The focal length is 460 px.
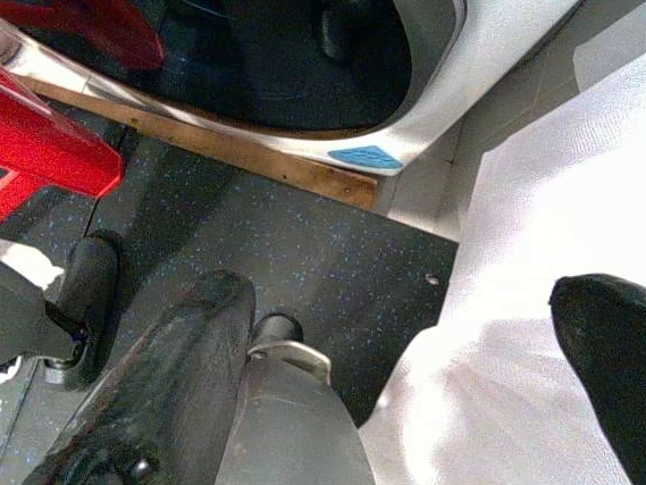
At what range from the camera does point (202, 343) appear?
6.9 cm

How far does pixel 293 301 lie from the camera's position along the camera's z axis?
619 millimetres

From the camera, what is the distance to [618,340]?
0.08m

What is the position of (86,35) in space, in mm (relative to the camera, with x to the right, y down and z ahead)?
(-258, -226, 500)

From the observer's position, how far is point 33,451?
589 millimetres

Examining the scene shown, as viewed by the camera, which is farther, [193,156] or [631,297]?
[193,156]

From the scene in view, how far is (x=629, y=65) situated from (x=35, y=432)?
0.72 meters

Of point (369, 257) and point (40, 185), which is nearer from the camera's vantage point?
point (40, 185)

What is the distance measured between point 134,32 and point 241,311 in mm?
525

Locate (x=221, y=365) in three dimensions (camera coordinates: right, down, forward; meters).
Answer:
(-0.017, 0.020, 0.075)

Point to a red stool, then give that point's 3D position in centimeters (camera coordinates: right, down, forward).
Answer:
(25,133), at (-30.4, -11.1, 46.8)

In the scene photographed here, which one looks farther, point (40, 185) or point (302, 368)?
point (40, 185)

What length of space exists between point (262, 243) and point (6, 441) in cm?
41.4

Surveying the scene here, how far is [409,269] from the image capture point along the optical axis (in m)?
0.62

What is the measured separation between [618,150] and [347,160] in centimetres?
47.5

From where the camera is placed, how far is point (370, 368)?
0.62 metres

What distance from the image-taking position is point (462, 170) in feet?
2.45

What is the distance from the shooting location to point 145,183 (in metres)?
0.62
